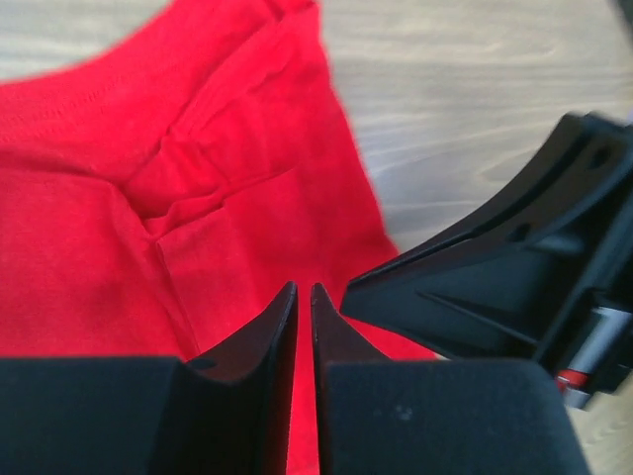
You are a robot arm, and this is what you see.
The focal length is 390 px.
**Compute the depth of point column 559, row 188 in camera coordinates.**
0.13 m.

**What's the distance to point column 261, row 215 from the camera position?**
0.21 m.

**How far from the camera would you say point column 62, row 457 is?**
0.03 m.

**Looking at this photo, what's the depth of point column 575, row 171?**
0.13 m.

